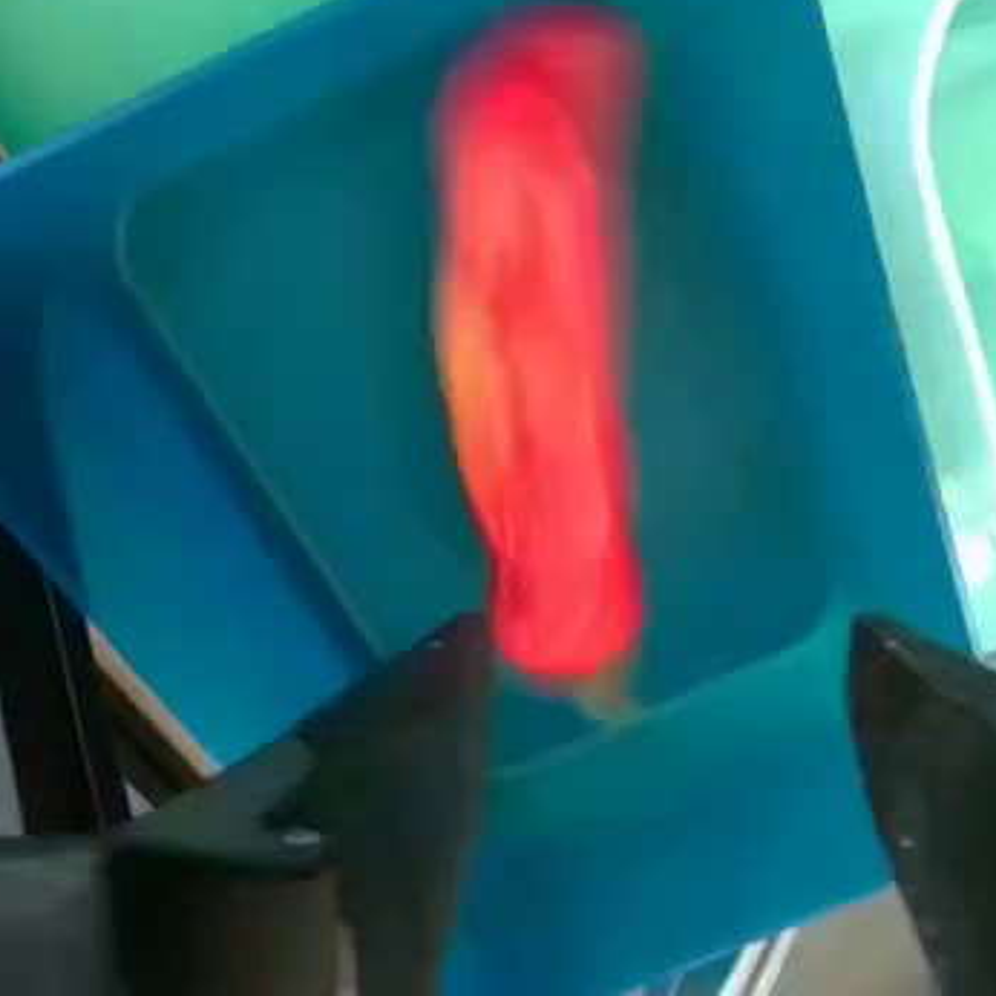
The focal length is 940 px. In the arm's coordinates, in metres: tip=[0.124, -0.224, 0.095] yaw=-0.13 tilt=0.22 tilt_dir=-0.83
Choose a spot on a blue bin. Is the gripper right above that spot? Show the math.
Blue bin: pixel (177, 450)
Going straight down, the gripper lands at: (562, 449)
Gap right in the picture ≈ -0.070 m
Gap up in the picture ≈ -0.010 m
Picture right, in the arm's axes = (cos(yaw), sin(yaw)) = (cos(-0.13), sin(-0.13)) = (0.992, -0.130)
Picture up, in the arm's axes = (-sin(yaw), cos(yaw)) = (0.130, 0.992)
Move = gap right × picture right + gap up × picture up = -0.070 × (0.992, -0.130) + (-0.010) × (0.130, 0.992) = (-0.071, -0.001) m
Goal = tip + move = (0.124, -0.224) + (-0.071, -0.001) = (0.053, -0.225) m
Distance to move = √((-0.071)² + (-0.001)²) = 0.071 m
Lined up (within 0.02 m)? 0.071 ≥ 0.02, so no
